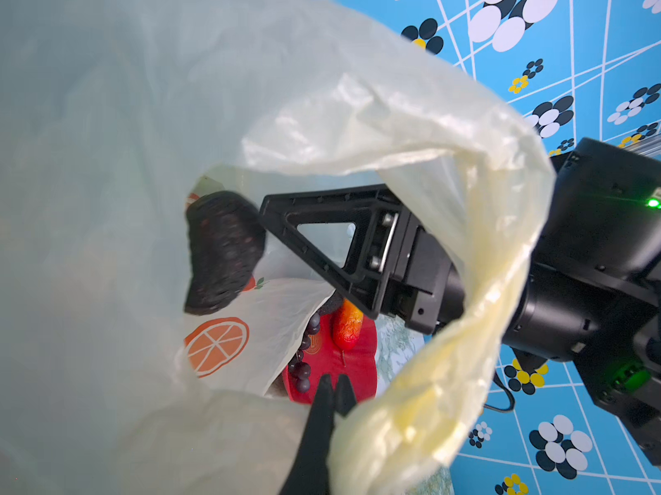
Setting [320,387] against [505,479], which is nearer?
[320,387]

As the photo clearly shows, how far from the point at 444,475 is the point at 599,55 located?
0.91 meters

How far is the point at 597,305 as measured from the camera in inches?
6.12

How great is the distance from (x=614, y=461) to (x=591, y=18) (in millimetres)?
817

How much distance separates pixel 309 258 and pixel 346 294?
0.088 feet

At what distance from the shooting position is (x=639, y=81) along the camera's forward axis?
0.57 metres

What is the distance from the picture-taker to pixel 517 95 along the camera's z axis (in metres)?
0.59

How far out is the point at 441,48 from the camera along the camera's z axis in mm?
504

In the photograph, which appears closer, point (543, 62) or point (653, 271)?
point (653, 271)

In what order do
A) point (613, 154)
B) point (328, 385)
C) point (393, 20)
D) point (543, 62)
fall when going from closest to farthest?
point (328, 385) < point (613, 154) < point (393, 20) < point (543, 62)

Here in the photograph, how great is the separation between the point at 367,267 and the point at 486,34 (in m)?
0.58

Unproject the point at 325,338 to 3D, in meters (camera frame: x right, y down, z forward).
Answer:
(-0.007, 0.140, 0.469)

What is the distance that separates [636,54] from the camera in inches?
20.71

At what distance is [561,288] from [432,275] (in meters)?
0.08

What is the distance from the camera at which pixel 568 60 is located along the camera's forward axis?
0.53m

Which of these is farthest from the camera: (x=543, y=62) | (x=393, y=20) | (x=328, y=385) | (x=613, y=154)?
(x=543, y=62)

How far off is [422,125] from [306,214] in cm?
10.1

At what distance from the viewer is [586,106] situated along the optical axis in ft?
2.02

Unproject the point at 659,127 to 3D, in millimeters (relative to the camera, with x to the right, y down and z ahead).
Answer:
(822, -280, 668)

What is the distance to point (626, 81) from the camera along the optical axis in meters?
0.57

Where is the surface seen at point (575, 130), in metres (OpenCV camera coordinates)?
(0.608, -0.271, 0.669)

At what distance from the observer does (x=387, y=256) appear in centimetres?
13.9

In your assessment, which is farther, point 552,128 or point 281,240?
point 552,128
